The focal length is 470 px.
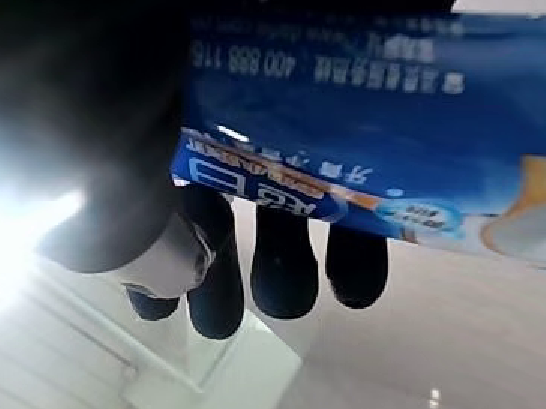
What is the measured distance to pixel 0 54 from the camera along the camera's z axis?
0.045 meters

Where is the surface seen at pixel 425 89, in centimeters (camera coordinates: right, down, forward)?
(2.4, -1.8, 8.1)

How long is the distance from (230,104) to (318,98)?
15mm

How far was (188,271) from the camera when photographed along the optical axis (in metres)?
0.089

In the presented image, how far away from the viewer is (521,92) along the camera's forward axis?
73 mm

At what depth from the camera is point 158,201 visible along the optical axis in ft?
0.240

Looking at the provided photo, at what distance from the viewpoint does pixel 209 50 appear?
0.081 meters

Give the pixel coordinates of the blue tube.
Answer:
(488,114)

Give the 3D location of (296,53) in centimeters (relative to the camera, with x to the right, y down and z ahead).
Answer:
(0.4, -2.5, 8.6)

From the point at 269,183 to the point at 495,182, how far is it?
0.124 feet

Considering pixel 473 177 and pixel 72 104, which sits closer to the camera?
pixel 72 104

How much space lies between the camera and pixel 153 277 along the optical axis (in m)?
0.084

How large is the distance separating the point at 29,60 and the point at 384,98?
5.6cm

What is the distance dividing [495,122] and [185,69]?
0.153 feet

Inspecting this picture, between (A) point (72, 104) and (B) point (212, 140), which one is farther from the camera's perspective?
(B) point (212, 140)

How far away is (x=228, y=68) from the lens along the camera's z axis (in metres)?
0.081

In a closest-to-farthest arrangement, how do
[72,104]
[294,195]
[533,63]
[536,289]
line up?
[72,104] → [533,63] → [294,195] → [536,289]

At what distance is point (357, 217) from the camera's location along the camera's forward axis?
0.307 feet
